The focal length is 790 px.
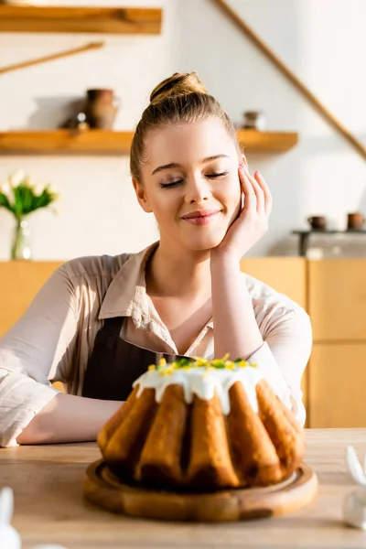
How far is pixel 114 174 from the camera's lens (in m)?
3.78

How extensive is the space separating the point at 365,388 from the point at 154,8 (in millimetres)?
1929

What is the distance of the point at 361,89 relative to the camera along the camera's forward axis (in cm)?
385

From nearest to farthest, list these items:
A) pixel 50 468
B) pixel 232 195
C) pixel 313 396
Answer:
pixel 50 468 → pixel 232 195 → pixel 313 396

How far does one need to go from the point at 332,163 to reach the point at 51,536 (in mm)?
3322

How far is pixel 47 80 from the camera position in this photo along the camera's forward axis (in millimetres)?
3746

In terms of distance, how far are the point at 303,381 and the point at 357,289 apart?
47 cm

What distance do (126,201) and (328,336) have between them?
1.14 metres

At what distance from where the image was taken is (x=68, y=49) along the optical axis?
3.76m

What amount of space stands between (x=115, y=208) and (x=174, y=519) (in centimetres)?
305

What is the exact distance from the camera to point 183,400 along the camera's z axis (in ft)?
2.74

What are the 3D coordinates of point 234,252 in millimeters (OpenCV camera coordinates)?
(103, -45, 1573)

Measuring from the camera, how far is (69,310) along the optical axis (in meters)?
1.65

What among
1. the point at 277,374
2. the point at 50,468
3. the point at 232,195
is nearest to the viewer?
the point at 50,468

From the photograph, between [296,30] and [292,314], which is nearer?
[292,314]

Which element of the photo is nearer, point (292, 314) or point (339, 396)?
point (292, 314)

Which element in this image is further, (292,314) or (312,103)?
(312,103)

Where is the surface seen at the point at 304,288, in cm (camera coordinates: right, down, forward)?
(52, 6, 342)

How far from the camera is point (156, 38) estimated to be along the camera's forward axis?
12.5ft

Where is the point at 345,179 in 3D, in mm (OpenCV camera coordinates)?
(794, -463, 3863)

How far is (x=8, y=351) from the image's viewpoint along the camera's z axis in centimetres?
148

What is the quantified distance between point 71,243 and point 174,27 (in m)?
1.15

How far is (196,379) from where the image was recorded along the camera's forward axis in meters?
0.84
